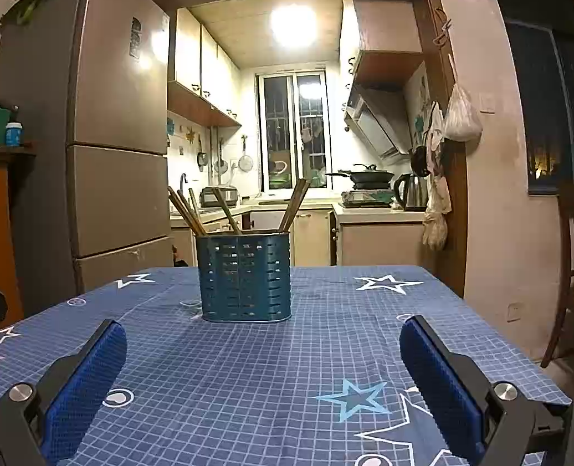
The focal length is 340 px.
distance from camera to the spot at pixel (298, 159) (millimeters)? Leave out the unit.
3725
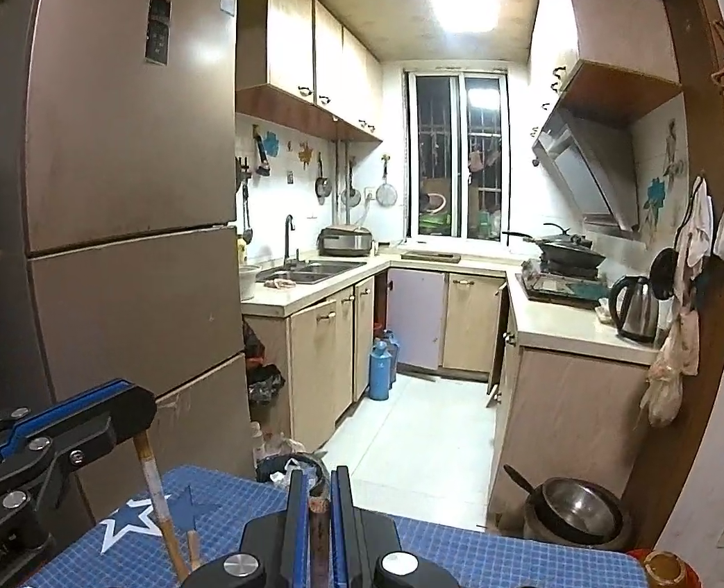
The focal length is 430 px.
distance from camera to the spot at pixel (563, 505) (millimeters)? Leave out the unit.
1176
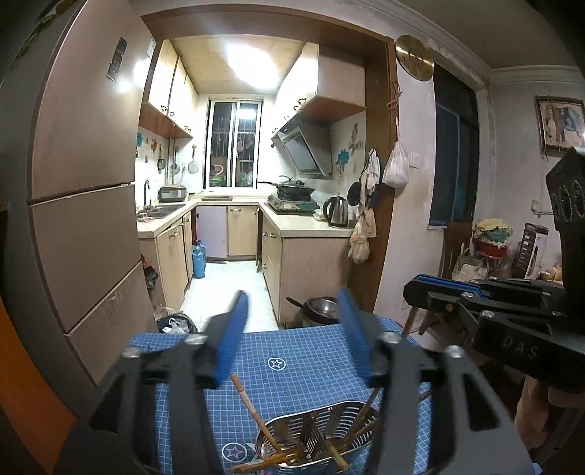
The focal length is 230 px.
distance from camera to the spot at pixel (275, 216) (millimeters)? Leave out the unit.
1797
